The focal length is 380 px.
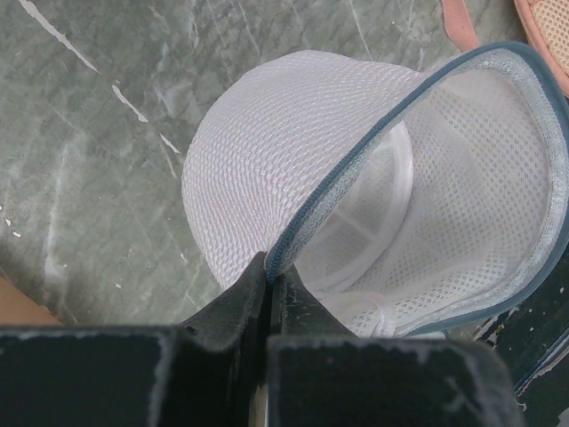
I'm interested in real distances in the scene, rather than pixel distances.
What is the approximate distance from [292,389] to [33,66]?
0.920 feet

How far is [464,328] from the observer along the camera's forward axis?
11.81 inches

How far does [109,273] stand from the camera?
0.846ft

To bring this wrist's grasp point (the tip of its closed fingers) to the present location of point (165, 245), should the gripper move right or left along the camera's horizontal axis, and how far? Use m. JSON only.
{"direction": "left", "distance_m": 0.077}

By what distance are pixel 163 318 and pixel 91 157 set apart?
11.8 cm

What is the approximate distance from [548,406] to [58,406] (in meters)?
0.403

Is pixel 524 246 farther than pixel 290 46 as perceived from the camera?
No

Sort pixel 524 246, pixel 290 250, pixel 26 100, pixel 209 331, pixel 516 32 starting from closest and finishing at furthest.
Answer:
pixel 209 331 → pixel 290 250 → pixel 524 246 → pixel 26 100 → pixel 516 32

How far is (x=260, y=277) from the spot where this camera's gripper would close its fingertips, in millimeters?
37

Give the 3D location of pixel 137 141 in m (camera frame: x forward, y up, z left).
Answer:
(0.252, 0.047, 0.096)

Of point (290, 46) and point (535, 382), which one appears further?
point (535, 382)

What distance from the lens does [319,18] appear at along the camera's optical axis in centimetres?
26.2

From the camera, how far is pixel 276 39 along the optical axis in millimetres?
259

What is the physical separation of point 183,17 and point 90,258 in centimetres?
16.9

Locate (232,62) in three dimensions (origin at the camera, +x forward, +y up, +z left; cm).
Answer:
(25.6, 10.0, 3.4)

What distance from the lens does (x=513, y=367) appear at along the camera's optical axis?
1.016 ft

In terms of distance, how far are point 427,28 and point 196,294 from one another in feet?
0.823

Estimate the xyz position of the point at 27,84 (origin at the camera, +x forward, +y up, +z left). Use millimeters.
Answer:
(239, 80, 160)

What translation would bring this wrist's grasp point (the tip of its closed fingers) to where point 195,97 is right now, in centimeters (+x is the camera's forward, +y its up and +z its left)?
(10.6, 9.5, 5.6)

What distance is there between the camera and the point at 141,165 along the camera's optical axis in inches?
10.00

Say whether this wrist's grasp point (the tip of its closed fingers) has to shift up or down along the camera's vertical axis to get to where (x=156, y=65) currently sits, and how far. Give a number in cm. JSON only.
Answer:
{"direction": "up", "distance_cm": 11.4}

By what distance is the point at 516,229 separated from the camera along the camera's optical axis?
0.510ft

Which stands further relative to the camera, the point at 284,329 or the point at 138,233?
the point at 138,233

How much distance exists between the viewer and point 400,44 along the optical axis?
27.2 centimetres

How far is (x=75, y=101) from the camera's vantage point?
244mm

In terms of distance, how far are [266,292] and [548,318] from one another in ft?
1.033

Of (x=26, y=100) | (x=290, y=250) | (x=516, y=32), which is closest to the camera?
(x=290, y=250)
